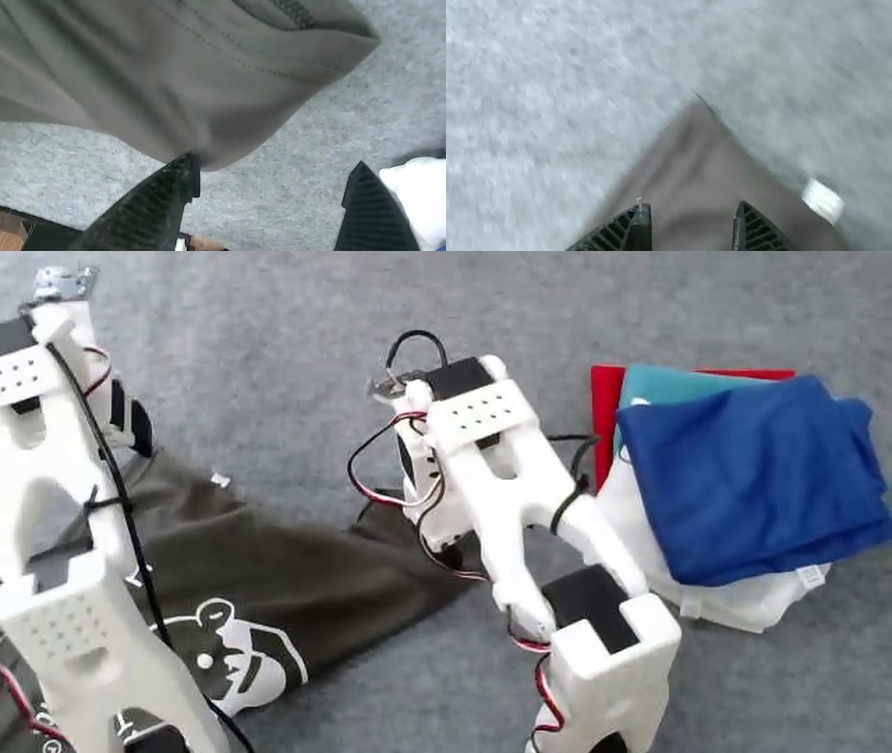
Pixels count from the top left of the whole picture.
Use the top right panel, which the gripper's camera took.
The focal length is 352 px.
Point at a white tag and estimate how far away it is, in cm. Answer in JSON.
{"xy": [822, 200], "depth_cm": 16.9}
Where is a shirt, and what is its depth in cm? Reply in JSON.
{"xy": [692, 170], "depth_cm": 16.9}
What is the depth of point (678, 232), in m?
0.177
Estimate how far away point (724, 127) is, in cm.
16.2
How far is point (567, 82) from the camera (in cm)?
16.0
